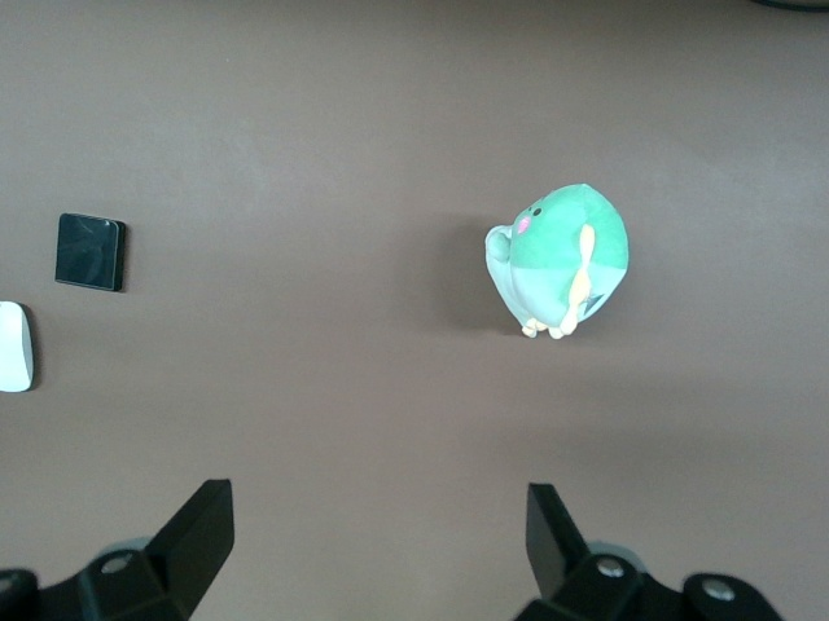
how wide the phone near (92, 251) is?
Roughly 8.1 cm.

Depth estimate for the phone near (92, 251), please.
59.9 cm, roughly.

